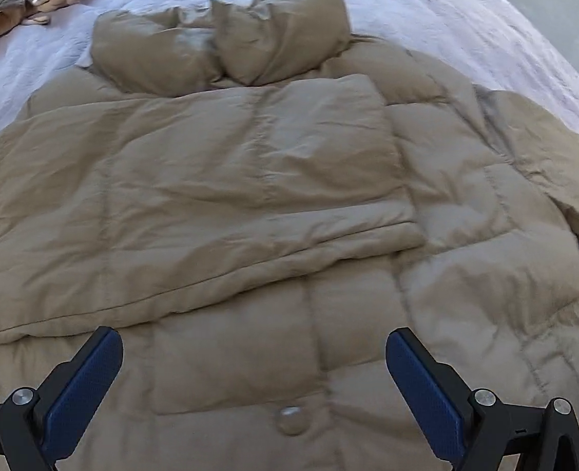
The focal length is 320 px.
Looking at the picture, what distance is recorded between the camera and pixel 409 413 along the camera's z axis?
13.1cm

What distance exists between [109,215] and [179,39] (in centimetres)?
14.8

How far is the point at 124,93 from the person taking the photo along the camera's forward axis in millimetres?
192

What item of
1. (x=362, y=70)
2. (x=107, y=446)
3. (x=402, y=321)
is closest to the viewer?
(x=107, y=446)

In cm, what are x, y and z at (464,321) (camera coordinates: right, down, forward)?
(9.7, 4.6, 15.1)

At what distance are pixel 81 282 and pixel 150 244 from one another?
0.044m

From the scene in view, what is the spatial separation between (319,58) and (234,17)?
7.4 centimetres

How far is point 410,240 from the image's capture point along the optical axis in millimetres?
168

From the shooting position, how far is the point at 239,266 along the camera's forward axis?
0.510ft

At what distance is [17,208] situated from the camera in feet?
0.487

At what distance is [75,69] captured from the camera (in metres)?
0.188

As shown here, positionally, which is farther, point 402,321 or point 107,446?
point 402,321

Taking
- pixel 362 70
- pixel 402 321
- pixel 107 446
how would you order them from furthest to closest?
pixel 362 70
pixel 402 321
pixel 107 446

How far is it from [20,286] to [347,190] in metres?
0.199

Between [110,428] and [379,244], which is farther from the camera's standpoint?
[379,244]

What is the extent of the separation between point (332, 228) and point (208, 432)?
119 millimetres

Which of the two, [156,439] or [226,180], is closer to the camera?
[156,439]

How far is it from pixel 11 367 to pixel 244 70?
25.7 cm

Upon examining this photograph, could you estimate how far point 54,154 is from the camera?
0.158m

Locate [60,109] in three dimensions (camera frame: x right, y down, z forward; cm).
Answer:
(-15.9, -9.1, 16.8)

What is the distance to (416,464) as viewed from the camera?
0.388ft

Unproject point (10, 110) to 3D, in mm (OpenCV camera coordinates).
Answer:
(-311, -146, 235)

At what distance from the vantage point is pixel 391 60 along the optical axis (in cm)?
22.7
